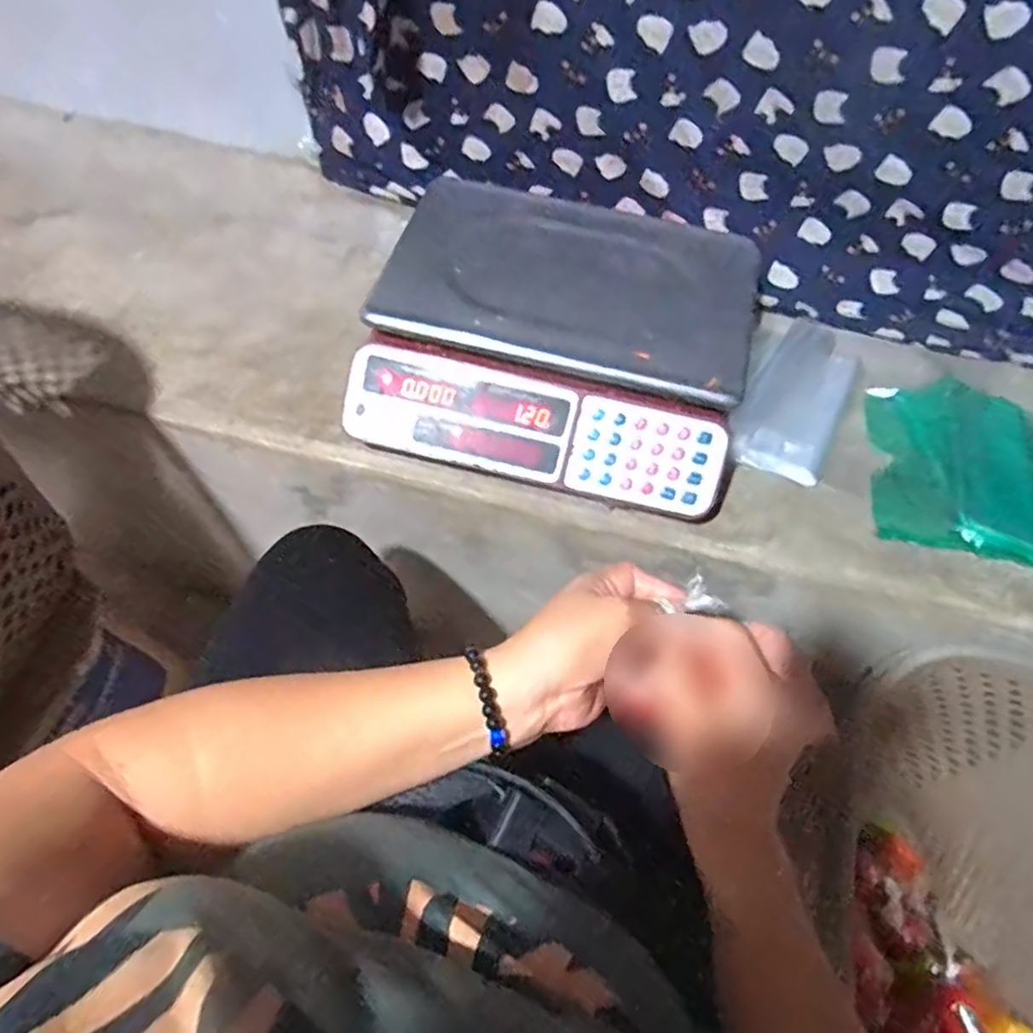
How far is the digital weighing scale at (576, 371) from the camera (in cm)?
66.8
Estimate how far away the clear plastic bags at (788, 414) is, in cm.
69.8
